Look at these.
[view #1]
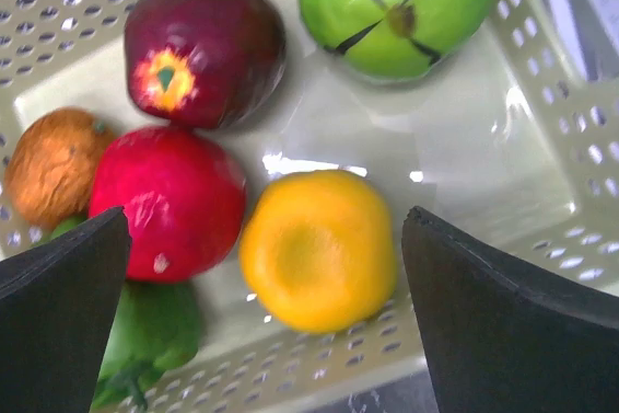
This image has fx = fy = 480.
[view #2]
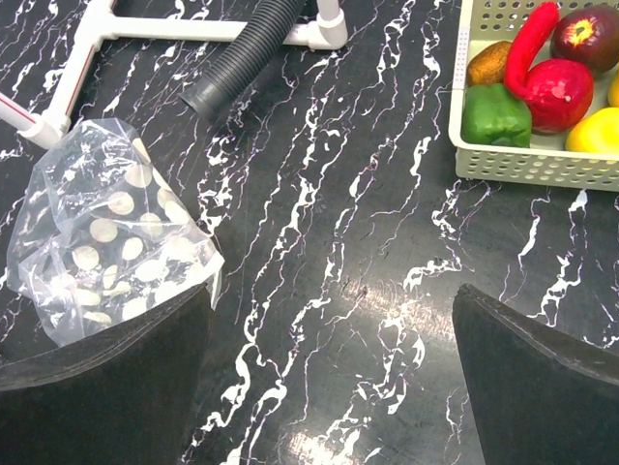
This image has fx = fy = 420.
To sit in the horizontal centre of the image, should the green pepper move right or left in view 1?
right

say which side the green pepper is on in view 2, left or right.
right

